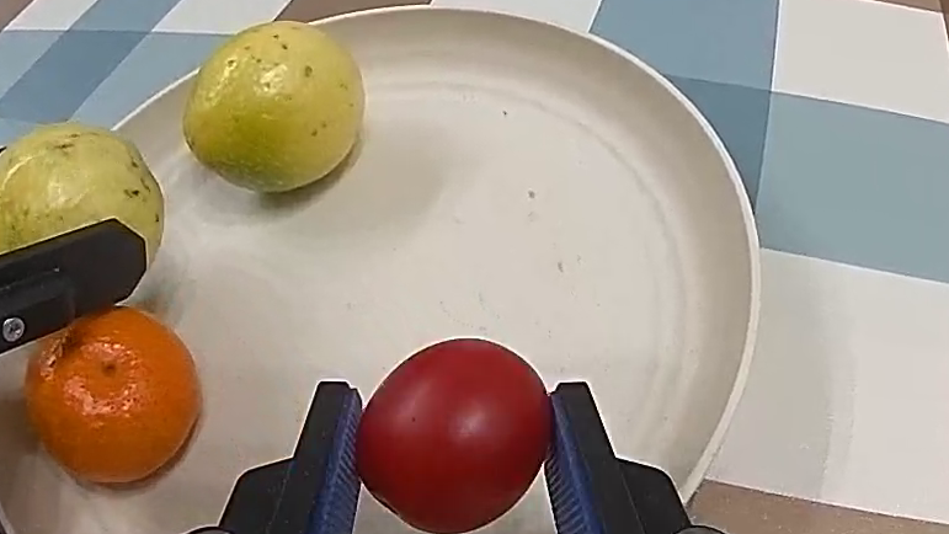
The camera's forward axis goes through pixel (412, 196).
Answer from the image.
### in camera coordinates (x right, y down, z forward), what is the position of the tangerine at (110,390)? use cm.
(-7.5, 3.6, 15.0)

